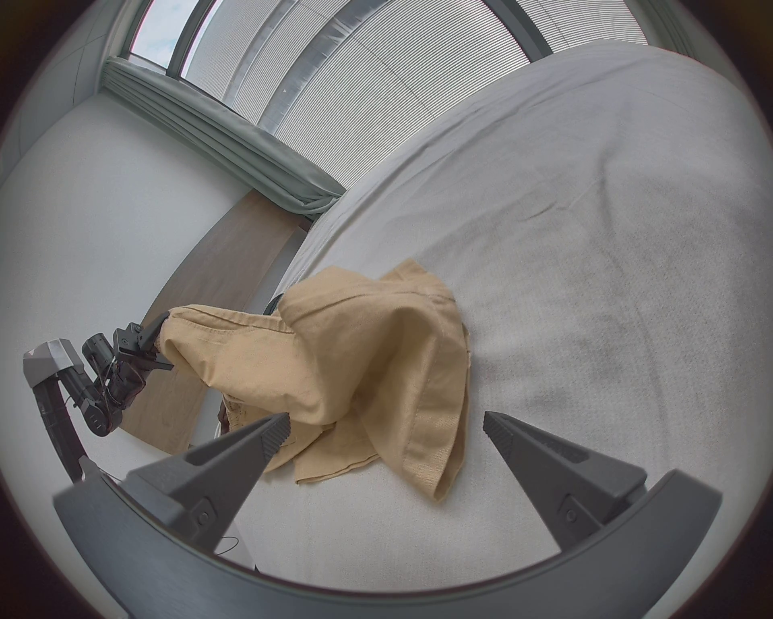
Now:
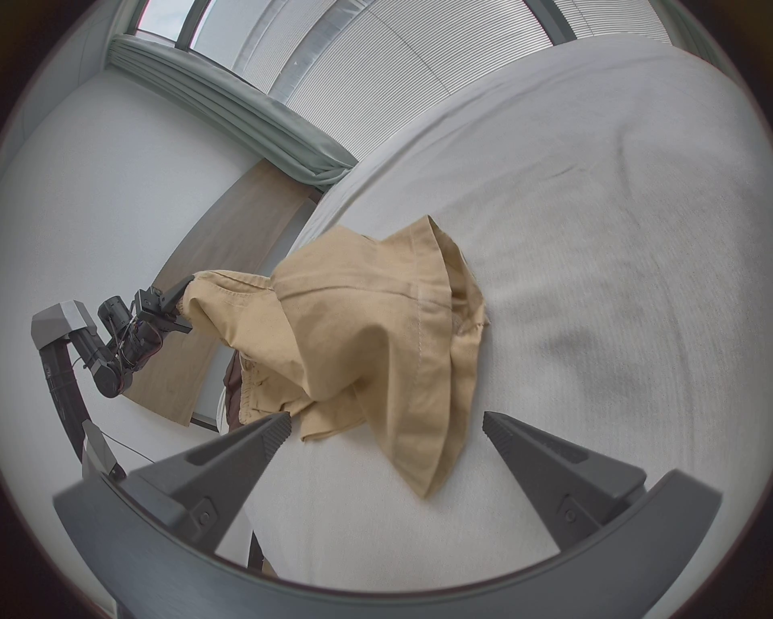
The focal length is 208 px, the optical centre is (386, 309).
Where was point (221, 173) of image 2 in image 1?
[212, 203]
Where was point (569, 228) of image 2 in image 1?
[548, 277]
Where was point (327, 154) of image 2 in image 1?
[315, 184]
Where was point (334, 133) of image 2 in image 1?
[321, 162]
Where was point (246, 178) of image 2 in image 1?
[236, 209]
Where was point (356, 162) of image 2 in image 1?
[344, 191]
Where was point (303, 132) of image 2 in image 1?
[291, 162]
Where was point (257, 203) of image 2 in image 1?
[247, 234]
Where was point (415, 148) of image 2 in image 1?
[398, 180]
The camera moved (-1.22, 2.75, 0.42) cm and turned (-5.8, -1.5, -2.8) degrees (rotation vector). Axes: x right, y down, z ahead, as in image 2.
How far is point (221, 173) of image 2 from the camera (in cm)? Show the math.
In image 1: (212, 203)
Lens distortion: too large to triangulate
Estimated depth ≈ 85.6 cm
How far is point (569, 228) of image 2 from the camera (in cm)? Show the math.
In image 1: (548, 277)
Lens distortion: too large to triangulate
Estimated depth ≈ 10.8 cm
